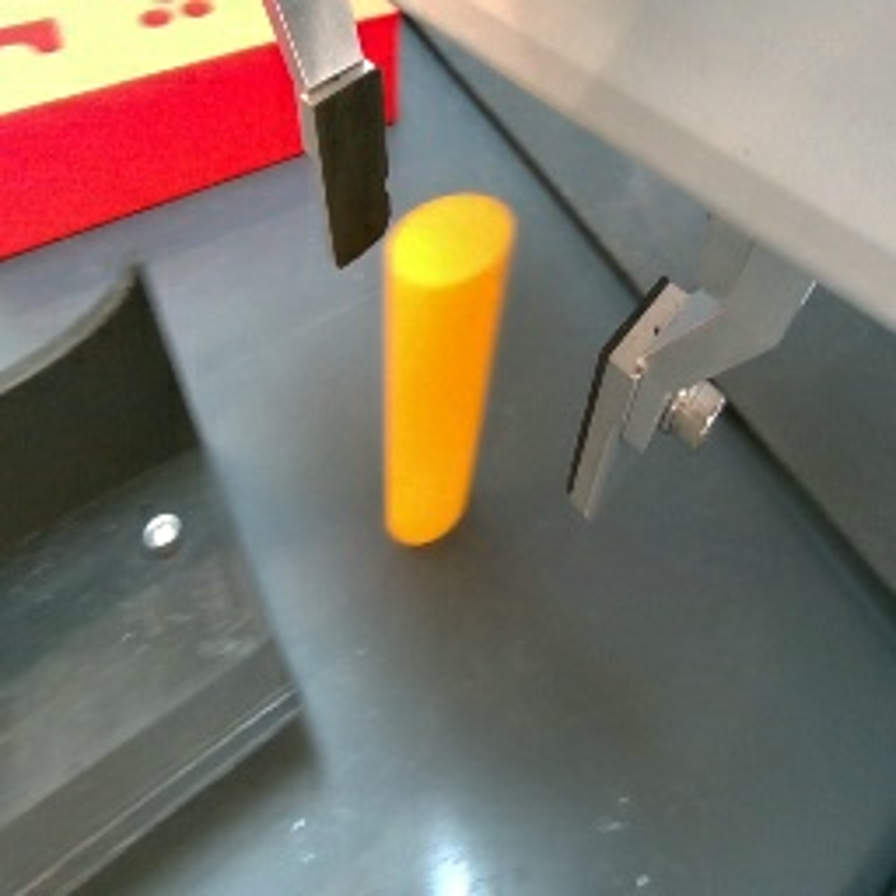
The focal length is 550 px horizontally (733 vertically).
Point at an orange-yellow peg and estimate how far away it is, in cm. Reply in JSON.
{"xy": [449, 257], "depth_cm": 13.3}
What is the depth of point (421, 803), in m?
0.17
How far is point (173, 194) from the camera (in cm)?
28.4
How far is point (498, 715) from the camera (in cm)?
18.5
